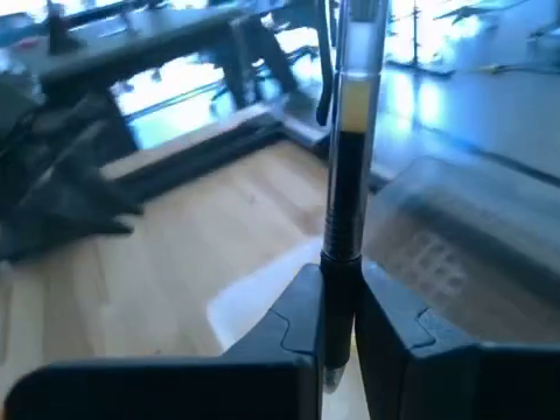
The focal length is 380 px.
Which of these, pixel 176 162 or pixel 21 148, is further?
pixel 176 162

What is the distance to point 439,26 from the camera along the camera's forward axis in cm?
337.9

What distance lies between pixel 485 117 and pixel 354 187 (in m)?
2.660

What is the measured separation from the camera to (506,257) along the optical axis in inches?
11.72

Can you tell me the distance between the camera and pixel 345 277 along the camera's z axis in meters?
0.092

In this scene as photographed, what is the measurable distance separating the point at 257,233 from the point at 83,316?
197 millimetres

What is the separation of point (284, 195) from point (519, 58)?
314.9cm

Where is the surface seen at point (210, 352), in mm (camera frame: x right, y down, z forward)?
(-58, 121, 321)

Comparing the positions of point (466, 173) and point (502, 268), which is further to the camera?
point (466, 173)

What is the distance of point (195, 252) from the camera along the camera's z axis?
43.5 cm

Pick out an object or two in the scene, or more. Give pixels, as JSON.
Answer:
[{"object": "clear-barrelled pen", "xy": [342, 152]}]

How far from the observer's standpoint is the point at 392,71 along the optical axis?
3.298 meters

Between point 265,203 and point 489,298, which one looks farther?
point 265,203

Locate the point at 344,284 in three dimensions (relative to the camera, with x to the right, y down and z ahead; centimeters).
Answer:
(1.6, 1.8, 9.2)

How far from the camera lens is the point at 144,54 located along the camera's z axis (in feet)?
2.816

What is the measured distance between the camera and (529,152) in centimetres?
193.8

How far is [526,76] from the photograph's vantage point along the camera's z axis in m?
2.660

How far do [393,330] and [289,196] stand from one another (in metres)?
0.421
